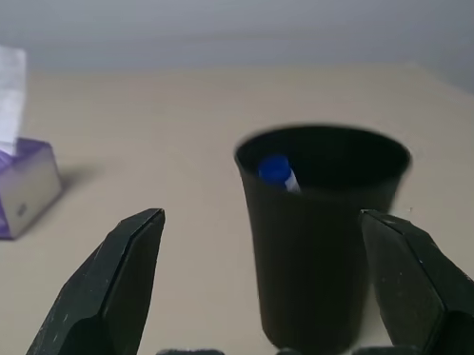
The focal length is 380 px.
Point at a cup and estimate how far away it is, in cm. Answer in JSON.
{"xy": [323, 240], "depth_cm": 17.0}
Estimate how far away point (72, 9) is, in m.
1.34
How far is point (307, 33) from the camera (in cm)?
130.4
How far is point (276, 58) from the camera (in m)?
1.36
